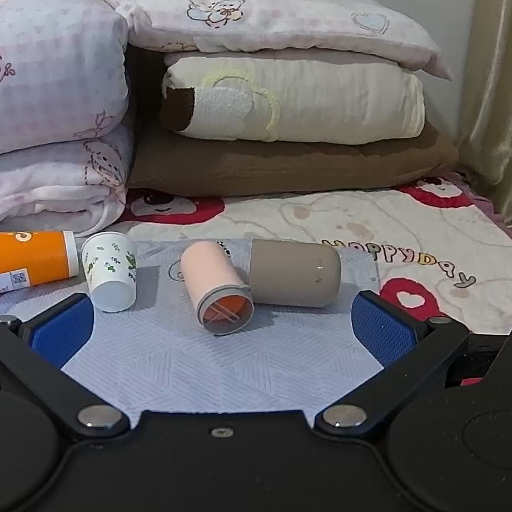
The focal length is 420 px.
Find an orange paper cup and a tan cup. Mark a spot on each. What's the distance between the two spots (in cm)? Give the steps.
Orange paper cup: pixel (5, 259), depth: about 45.2 cm
Tan cup: pixel (218, 292), depth: about 42.3 cm
Difference in the image plane: about 26.0 cm
Depth difference = 45.2 - 42.3 = 2.9 cm
Straight-line distance = sqrt(difference in the image plane^2 + depth difference^2) = sqrt(26.0^2 + 2.9^2) = 26.2 cm
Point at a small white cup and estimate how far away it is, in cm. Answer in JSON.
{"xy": [107, 254], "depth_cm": 47.3}
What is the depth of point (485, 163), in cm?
112.5
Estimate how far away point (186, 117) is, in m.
0.664
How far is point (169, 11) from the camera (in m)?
0.630
